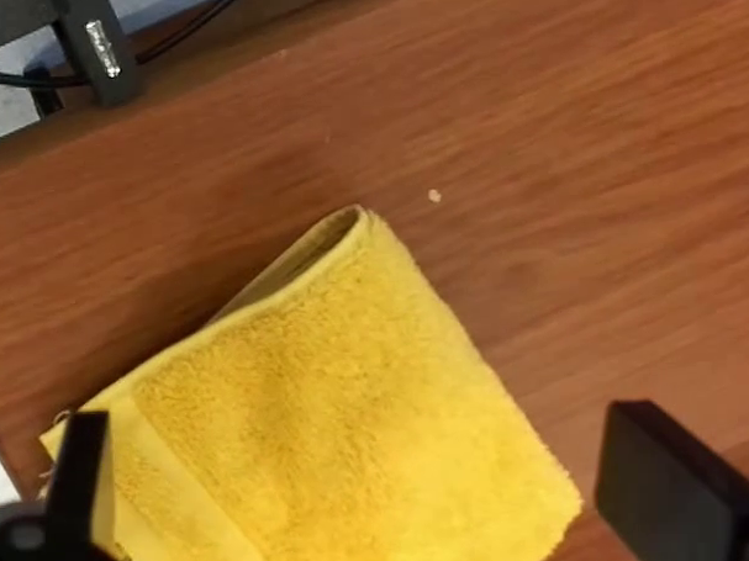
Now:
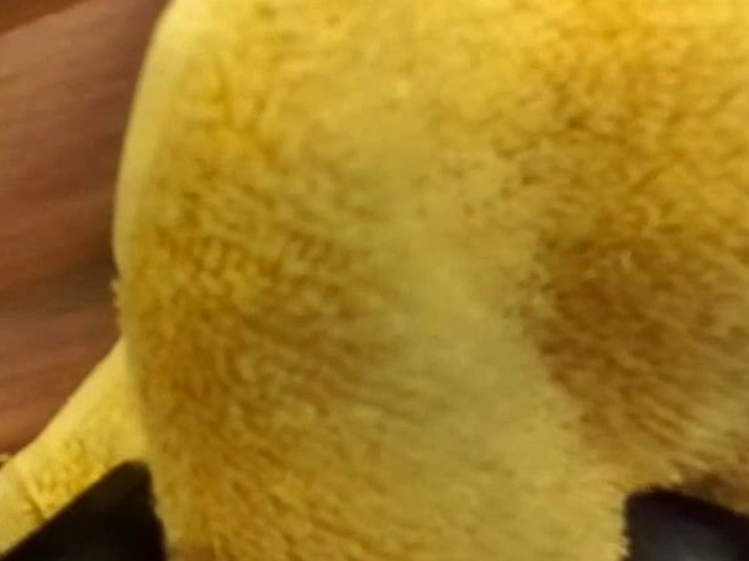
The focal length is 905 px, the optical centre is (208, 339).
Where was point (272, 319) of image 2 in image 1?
[318, 209]
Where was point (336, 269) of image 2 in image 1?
[341, 186]
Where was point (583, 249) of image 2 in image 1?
[427, 168]
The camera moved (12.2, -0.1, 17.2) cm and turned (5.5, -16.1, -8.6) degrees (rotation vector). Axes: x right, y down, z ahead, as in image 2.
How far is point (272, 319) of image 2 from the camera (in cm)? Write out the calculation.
Same point in image 1: (318, 209)
Lens distortion: small
Corrected for the turn = (318, 209) rotated by (-5.5, 16.1, 8.6) degrees = (603, 329)
Parallax in x = 603 - 272 = 331 px
Pixels from centre = 603 - 208 = 395 px
Depth = (focal length · move right - pixels from centre · move ahead) / parallax = (905 · 12.2 - 395 · 17.2) / 331 = (11041 - 6794) / 331 = 4247 / 331 = 12.8 cm
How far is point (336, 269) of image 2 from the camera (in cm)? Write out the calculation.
Same point in image 1: (341, 186)
Lens distortion: small
Corrected for the turn = (341, 186) rotated by (-5.5, 16.1, 8.6) degrees = (633, 308)
Parallax in x = 633 - 336 = 297 px
Pixels from centre = 633 - 208 = 425 px
Depth = (focal length · move right - pixels from centre · move ahead) / parallax = (905 · 12.2 - 425 · 17.2) / 297 = (11041 - 7310) / 297 = 3731 / 297 = 12.6 cm
